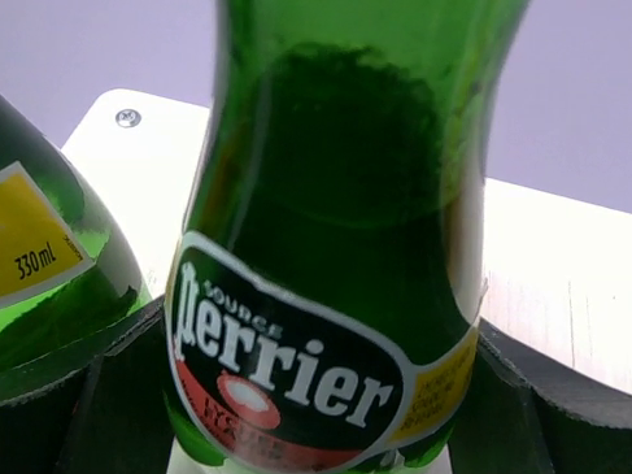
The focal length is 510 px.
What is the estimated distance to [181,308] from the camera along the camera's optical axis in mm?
94

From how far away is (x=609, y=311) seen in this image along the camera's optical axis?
0.215 m

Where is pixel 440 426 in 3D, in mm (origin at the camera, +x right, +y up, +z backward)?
(25, -39, -102)

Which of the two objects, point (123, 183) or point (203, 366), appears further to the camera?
point (123, 183)

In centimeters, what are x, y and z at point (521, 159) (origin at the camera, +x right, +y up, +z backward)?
(10.9, 4.1, -26.6)

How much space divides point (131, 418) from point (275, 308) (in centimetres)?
4.4

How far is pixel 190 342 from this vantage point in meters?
0.093

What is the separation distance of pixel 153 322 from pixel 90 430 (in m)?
0.034

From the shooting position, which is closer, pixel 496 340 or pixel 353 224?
pixel 353 224

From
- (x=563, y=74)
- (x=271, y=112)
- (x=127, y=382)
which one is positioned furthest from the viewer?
(x=563, y=74)

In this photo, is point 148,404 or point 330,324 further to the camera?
point 148,404

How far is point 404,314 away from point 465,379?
29 millimetres

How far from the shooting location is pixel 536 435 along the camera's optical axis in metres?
0.071

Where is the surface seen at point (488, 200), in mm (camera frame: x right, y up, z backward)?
(83, 17, -240)

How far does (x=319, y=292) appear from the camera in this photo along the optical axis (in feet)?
0.262

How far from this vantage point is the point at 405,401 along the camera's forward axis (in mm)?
91

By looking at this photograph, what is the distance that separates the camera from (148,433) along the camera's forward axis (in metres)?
0.111

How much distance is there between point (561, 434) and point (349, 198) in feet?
0.141

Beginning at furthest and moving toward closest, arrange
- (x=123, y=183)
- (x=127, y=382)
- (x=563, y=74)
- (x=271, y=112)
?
(x=563, y=74) > (x=123, y=183) > (x=127, y=382) > (x=271, y=112)

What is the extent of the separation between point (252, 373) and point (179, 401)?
0.083ft

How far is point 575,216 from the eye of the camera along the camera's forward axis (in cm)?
24.1

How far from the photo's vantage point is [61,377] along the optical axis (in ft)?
0.273
